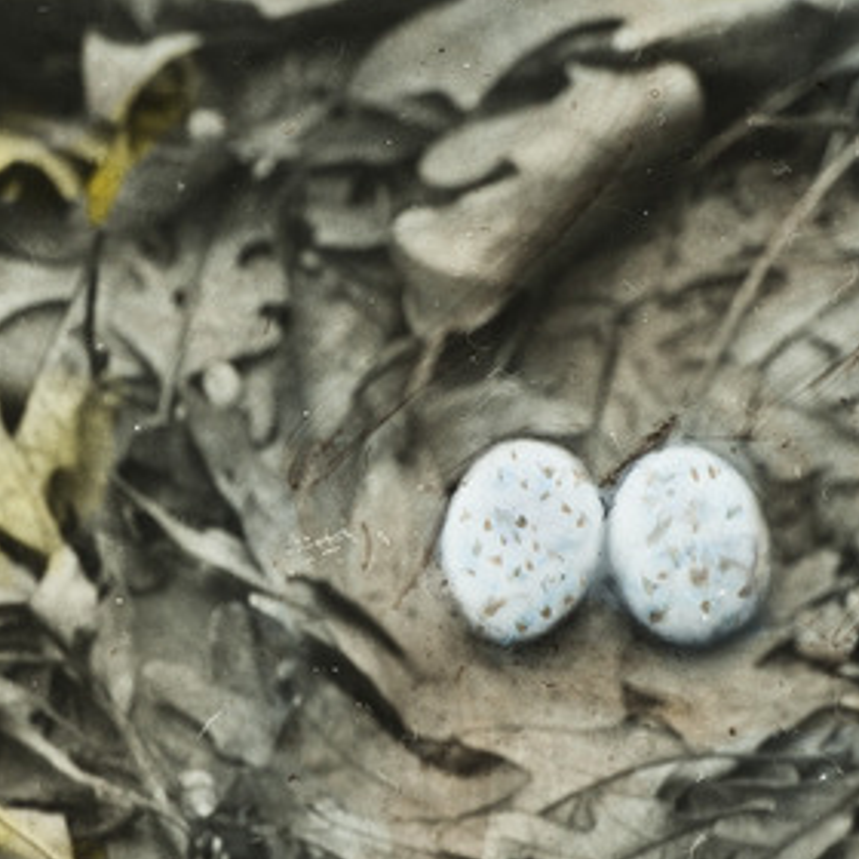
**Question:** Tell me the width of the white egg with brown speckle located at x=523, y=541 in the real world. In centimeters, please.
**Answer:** 2.2 cm

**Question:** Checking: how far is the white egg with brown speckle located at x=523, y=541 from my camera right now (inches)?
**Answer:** 13.8 in

